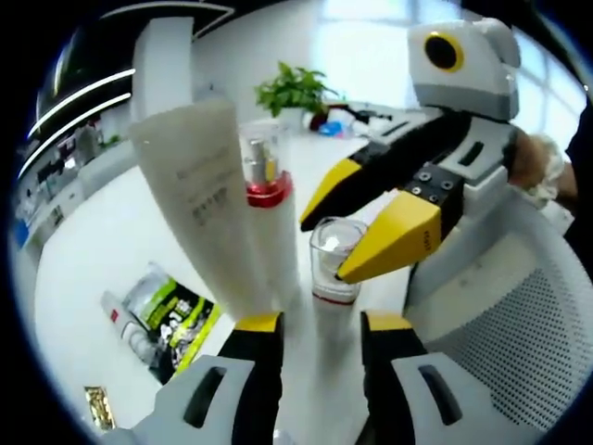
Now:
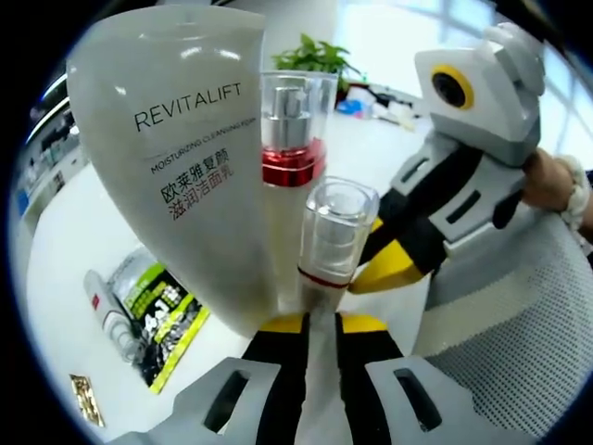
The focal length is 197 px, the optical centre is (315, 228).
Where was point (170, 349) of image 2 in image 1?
[184, 352]
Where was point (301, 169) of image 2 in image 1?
[274, 194]
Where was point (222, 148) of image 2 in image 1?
[222, 187]
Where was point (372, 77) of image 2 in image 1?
[351, 95]
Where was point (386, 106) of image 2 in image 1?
[367, 122]
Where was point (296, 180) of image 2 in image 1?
[271, 202]
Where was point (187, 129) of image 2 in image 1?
[203, 178]
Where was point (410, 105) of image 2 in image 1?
[390, 117]
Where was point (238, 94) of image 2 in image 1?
[227, 154]
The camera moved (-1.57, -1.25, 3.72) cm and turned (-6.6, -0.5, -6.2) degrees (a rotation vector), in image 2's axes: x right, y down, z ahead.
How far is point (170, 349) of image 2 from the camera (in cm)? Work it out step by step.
In image 1: (184, 352)
Lens distortion: too large to triangulate
Depth ≈ 10.9 cm
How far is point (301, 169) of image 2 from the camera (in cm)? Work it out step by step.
In image 1: (274, 194)
Lens distortion: small
Corrected for the turn = (274, 194) rotated by (6.6, 0.5, 6.2) degrees = (280, 166)
Parallax in x = 280 − 301 = -21 px
Pixels from centre = 280 − 315 = -35 px
Depth = (focal length × move right − pixels from centre × move ahead) ÷ parallax = (197 × (-1.57) − (-35) × 3.72) ÷ (-21) = (-309.29 − (-130.2)) ÷ (-21) = -179.09 ÷ (-21) = 8.5 cm
